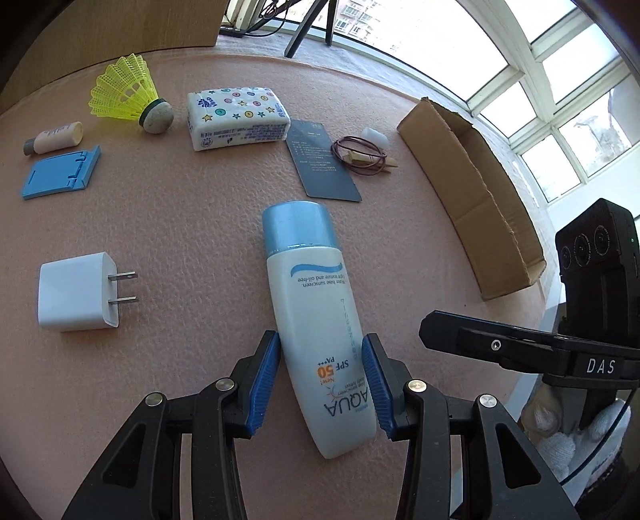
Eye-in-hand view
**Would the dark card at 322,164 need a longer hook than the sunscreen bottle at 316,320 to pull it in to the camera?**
yes

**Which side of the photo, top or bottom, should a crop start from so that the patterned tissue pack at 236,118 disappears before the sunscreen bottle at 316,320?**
top

